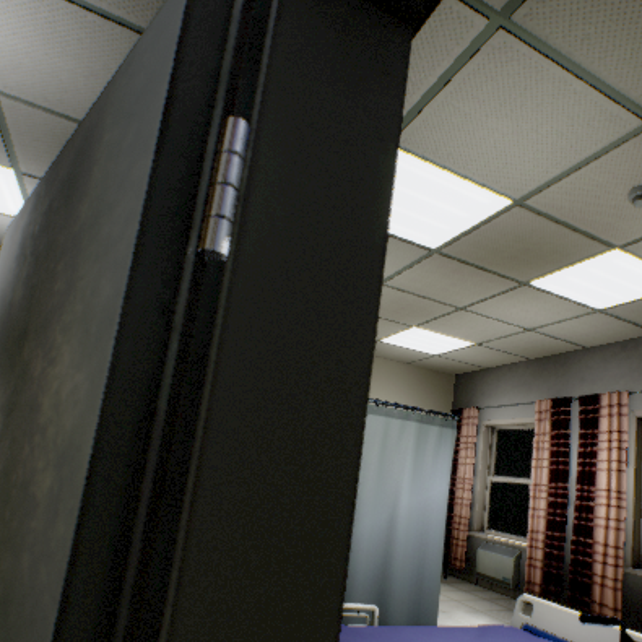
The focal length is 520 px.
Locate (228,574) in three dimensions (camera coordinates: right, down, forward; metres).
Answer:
(-0.10, 0.29, 0.58)

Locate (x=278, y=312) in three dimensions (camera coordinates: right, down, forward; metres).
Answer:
(-0.05, -0.01, 0.67)

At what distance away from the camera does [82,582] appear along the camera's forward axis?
0.59m

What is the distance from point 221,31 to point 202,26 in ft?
0.09

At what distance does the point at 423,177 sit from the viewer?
3.40 meters

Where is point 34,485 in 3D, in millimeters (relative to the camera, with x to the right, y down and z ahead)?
(-404, 241, 794)

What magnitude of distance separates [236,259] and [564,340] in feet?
20.5

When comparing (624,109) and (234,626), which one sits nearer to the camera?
(234,626)

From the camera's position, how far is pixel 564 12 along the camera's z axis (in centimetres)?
213

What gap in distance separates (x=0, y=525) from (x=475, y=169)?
3.01m

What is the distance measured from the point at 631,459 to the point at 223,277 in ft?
19.3

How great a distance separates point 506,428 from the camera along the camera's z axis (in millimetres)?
7454

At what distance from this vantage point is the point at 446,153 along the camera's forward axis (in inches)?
123

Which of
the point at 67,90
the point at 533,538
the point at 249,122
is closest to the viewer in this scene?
the point at 249,122

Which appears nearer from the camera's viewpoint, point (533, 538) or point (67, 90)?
point (67, 90)

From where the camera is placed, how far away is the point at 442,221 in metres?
3.88

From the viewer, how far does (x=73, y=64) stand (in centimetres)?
308

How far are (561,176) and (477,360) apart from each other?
479cm

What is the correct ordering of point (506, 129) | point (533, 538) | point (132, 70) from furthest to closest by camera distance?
1. point (533, 538)
2. point (506, 129)
3. point (132, 70)

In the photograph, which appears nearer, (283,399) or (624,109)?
(283,399)

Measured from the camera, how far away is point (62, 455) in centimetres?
72

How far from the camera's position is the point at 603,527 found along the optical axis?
5047 mm

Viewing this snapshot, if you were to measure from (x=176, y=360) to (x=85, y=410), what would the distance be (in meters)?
0.13
